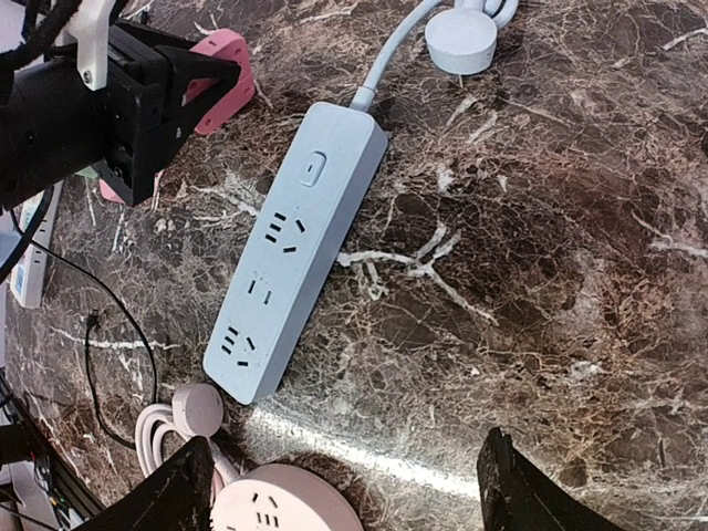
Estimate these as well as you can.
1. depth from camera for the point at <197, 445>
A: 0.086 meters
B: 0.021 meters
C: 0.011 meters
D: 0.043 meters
A
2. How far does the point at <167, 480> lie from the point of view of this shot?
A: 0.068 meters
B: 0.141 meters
A
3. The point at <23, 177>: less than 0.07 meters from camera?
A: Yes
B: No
B
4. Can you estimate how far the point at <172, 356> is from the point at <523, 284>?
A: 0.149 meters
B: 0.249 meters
B
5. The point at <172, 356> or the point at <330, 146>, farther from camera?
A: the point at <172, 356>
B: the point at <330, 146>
A
